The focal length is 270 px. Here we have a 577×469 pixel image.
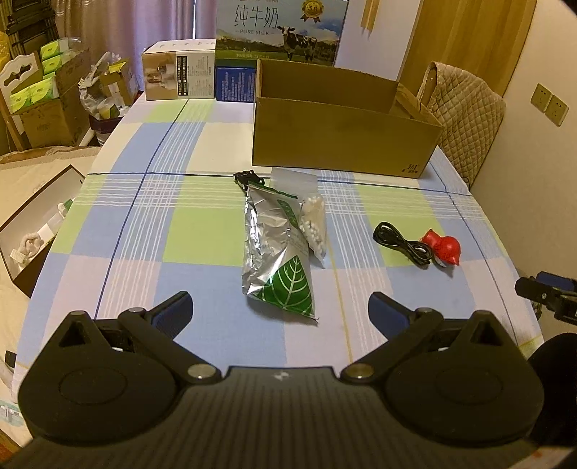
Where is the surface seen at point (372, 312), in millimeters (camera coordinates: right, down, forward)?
(47, 44, 129)

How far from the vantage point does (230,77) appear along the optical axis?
1.800ft

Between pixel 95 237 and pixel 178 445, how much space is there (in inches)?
14.65

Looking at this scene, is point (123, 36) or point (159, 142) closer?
point (159, 142)

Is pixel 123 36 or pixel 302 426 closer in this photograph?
pixel 302 426

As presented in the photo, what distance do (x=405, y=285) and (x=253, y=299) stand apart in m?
0.20

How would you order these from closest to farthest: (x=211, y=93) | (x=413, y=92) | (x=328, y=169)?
(x=328, y=169)
(x=211, y=93)
(x=413, y=92)

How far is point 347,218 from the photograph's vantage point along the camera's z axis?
0.40 m

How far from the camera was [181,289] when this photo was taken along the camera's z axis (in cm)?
29.2

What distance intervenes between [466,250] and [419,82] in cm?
63.7

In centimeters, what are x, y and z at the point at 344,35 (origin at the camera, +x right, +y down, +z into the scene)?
(34.8, -105.0, 116.2)

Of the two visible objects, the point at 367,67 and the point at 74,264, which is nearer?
the point at 74,264

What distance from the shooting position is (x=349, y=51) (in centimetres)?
111.8

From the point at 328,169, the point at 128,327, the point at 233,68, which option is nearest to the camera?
the point at 128,327

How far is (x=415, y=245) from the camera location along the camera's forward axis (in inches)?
13.89

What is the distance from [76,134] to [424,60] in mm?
1420

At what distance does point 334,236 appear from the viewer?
0.38m

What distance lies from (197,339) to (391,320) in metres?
0.22

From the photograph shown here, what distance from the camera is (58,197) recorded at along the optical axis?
617 millimetres

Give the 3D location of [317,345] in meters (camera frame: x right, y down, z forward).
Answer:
(0.040, 0.126, 0.269)

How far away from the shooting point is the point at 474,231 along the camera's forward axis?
42.2cm

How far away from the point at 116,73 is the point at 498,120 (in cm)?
156.4

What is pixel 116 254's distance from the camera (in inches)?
12.01
